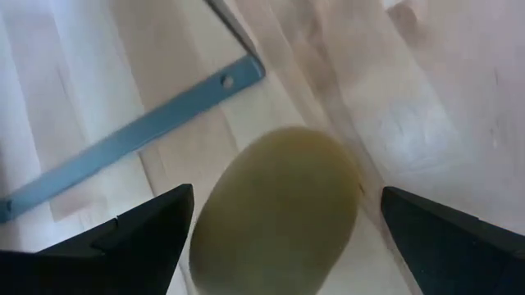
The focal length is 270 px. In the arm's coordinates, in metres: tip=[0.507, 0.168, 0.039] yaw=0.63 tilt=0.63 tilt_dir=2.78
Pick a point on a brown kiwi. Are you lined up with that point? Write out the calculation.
Brown kiwi: at (279, 214)
Where the gripper would land, going straight down: (289, 196)
Offset right in the picture ≈ -0.003 m
Offset up in the picture ≈ -0.006 m
Picture right, in the arm's axes = (cos(yaw), sin(yaw)) = (cos(0.63), sin(0.63)) = (0.808, 0.589)
Picture up, in the arm's axes = (-sin(yaw), cos(yaw)) = (-0.589, 0.808)
Move = offset right × picture right + offset up × picture up = -0.003 × (0.808, 0.589) + (-0.006) × (-0.589, 0.808) = (0.001, -0.007) m
New position = tip + move = (0.507, 0.168) + (0.001, -0.007) = (0.508, 0.161) m
Distance to move = √(0.001² + (-0.007)²) = 0.007 m
Lined up (within 0.02 m)? 0.007 < 0.02, so yes
